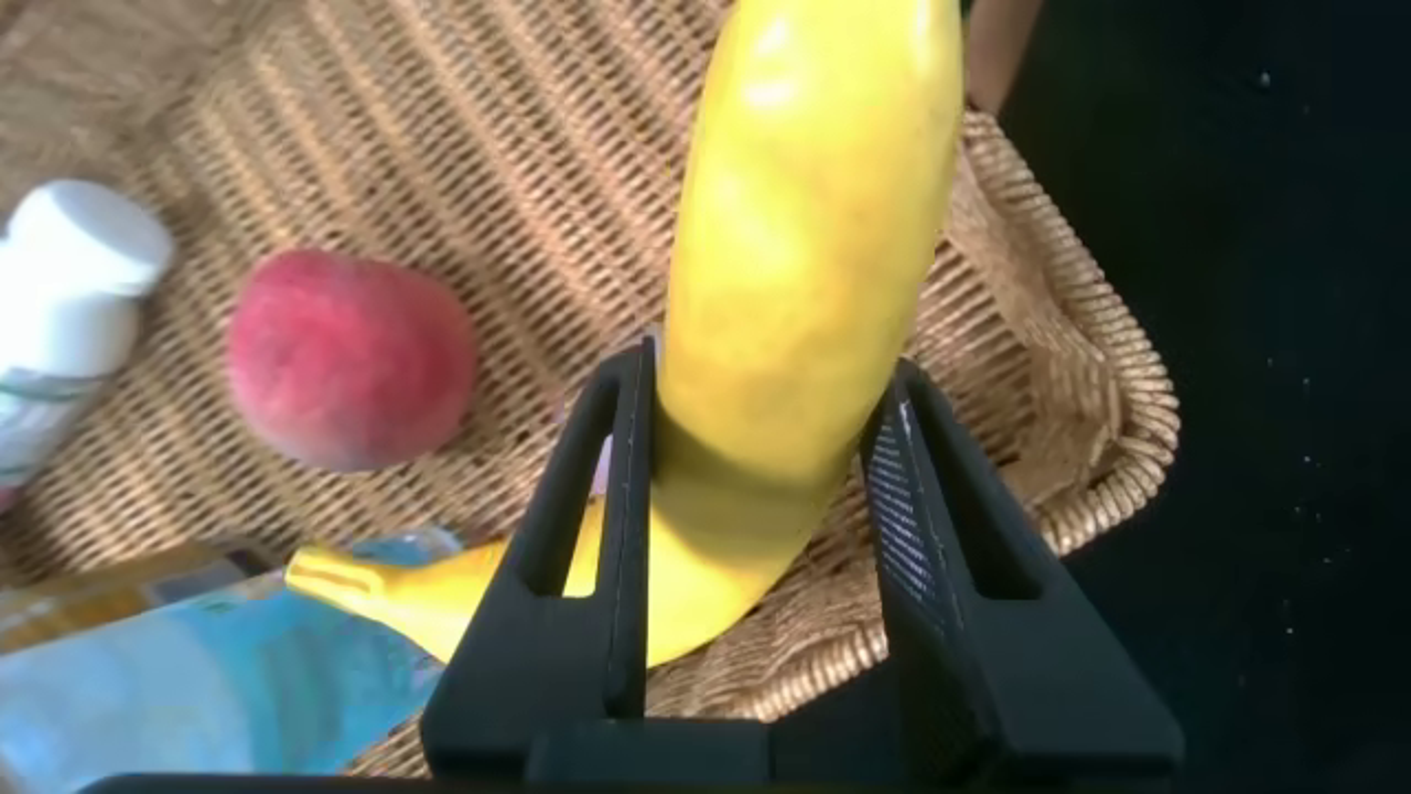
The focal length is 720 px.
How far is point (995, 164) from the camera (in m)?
0.164
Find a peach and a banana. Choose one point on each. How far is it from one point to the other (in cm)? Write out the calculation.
Peach: pixel (351, 351), depth ≈ 19.6 cm
Banana: pixel (805, 309), depth ≈ 9.7 cm
Offset in the image plane ≈ 11.0 cm
Depth offset = 19.6 - 9.7 = 9.9 cm
Straight-line distance = √(offset in the image plane² + depth offset²) = √(11.0² + 9.9²) = 14.8 cm
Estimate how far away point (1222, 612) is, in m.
0.213
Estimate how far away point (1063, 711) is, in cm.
6.9
